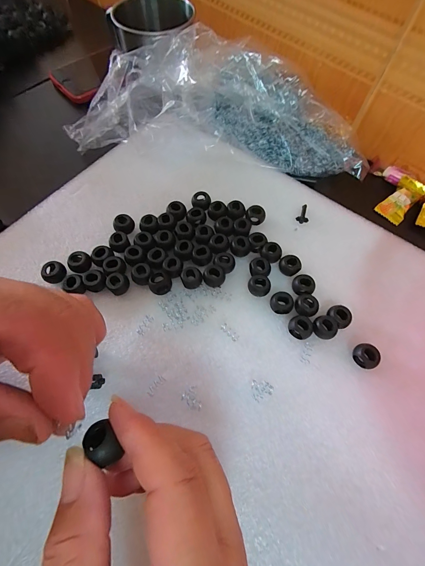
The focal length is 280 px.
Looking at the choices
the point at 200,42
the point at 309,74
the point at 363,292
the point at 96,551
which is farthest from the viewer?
the point at 309,74

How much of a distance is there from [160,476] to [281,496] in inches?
4.52

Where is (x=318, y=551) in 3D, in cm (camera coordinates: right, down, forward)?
(6.2, 15.6, 16.4)

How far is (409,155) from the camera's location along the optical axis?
28.6 cm

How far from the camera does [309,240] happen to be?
0.839 ft

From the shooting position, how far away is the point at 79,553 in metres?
0.09

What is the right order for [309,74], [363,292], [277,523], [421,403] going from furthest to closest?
[309,74], [363,292], [421,403], [277,523]

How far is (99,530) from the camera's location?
0.10 metres

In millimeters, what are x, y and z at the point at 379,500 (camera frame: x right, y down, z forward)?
(103, 135, 175)

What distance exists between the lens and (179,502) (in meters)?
0.10

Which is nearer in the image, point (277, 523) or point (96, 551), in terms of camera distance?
point (96, 551)

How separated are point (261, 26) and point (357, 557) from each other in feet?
1.51

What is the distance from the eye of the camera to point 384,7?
230 millimetres

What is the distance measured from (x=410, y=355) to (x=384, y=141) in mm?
218

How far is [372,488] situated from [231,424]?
0.10 meters

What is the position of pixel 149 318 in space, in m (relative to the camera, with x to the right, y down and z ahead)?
(-0.048, 0.027, 0.216)

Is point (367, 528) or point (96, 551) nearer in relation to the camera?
point (96, 551)

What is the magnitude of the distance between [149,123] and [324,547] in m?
0.35

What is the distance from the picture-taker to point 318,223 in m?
0.26

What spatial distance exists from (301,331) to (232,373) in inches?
2.35

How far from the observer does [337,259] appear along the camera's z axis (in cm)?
24.7

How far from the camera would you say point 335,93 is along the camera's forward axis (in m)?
0.30

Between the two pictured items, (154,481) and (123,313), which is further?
(123,313)
